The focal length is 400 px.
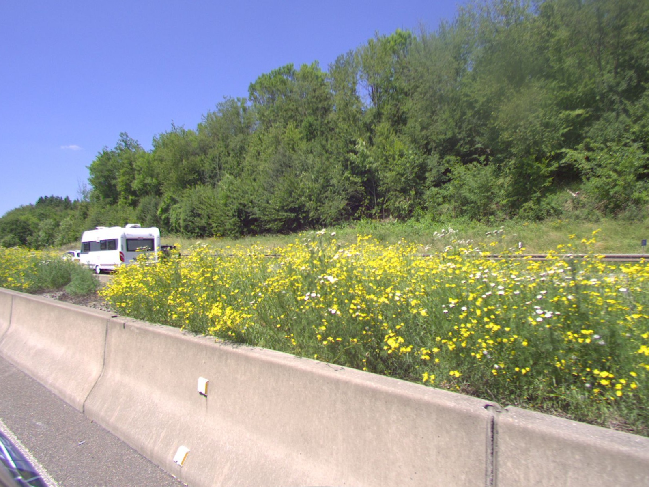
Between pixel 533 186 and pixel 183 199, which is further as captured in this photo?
pixel 183 199

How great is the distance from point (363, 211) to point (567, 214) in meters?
18.9

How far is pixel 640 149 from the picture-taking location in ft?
87.4

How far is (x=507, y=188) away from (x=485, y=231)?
433 cm

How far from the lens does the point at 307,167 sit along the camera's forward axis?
1690 inches

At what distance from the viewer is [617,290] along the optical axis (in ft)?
5.95

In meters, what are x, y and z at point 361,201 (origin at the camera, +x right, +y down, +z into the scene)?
(3.61, -4.08, 40.14)

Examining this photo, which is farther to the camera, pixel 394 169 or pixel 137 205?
pixel 137 205

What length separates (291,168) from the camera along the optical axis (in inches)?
1711

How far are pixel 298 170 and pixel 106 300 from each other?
37.6 meters

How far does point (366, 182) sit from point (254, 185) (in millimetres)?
13933

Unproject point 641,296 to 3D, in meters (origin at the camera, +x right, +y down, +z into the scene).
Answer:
(1.38, 0.22, 1.78)

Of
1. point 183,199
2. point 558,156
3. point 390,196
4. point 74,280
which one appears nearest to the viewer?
point 74,280

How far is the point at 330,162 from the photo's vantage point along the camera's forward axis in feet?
153

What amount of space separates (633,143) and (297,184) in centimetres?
2671

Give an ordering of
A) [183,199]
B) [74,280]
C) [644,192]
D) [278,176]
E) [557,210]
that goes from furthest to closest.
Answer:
[183,199] → [278,176] → [557,210] → [644,192] → [74,280]

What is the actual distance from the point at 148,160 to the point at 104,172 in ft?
60.3

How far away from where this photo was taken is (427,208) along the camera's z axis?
123 feet

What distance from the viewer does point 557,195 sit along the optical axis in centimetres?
3037

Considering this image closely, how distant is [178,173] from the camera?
5769 centimetres

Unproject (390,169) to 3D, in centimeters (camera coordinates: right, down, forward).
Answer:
(595, -657, 3667)

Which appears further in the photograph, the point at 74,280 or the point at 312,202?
the point at 312,202

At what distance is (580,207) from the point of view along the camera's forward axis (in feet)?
92.4
